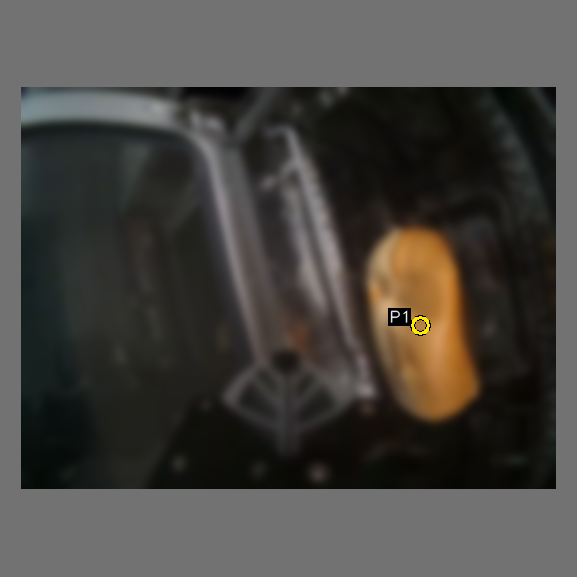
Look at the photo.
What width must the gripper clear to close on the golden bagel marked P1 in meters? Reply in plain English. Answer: My estimate is 0.039 m.
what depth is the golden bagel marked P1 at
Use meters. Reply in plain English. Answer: About 0.089 m.
